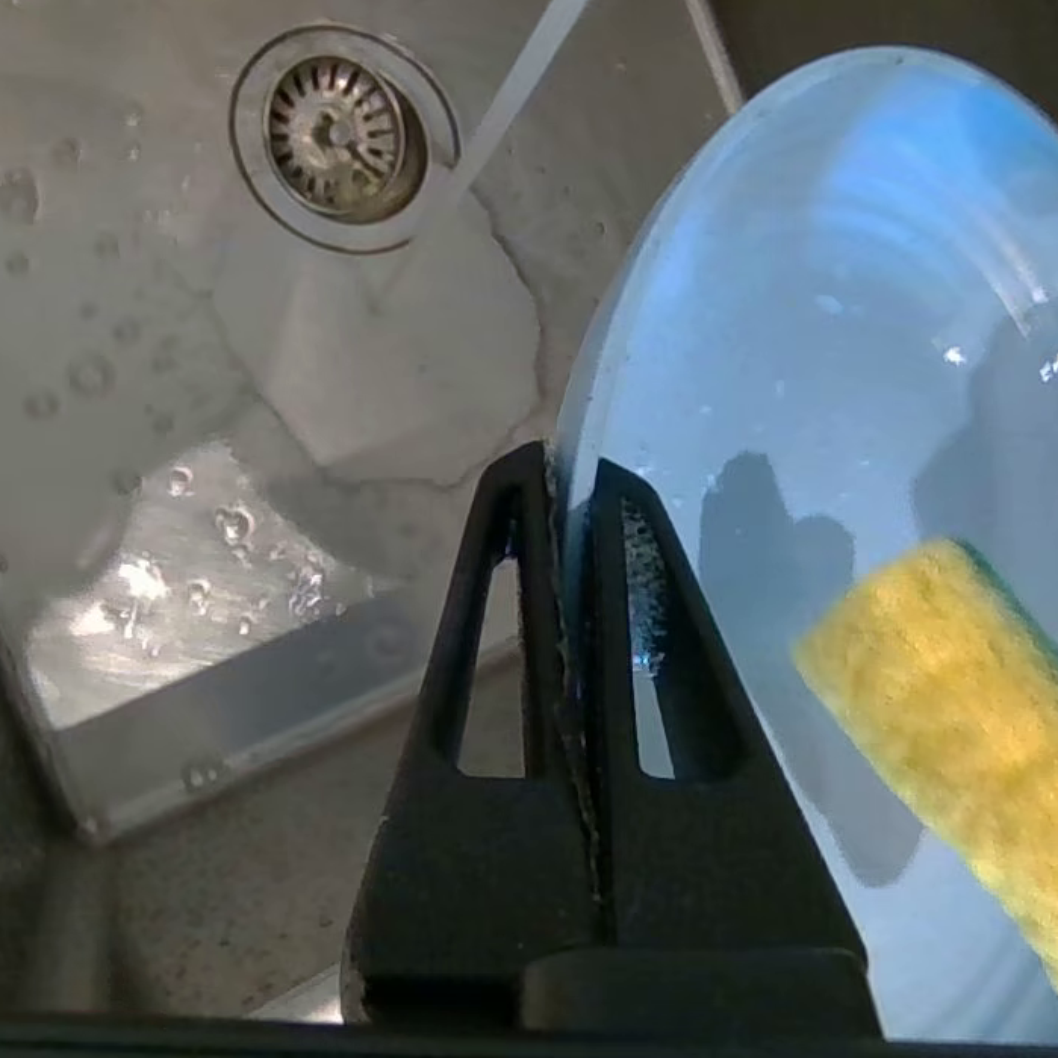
lens-to-plate near (877, 374) distance: 19 cm
the drain strainer near (339, 117) width estimate: 10 cm
3D distance between the plate near (877, 374) and the drain strainer near (339, 117): 37 cm
the drain strainer near (339, 117) depth: 49 cm
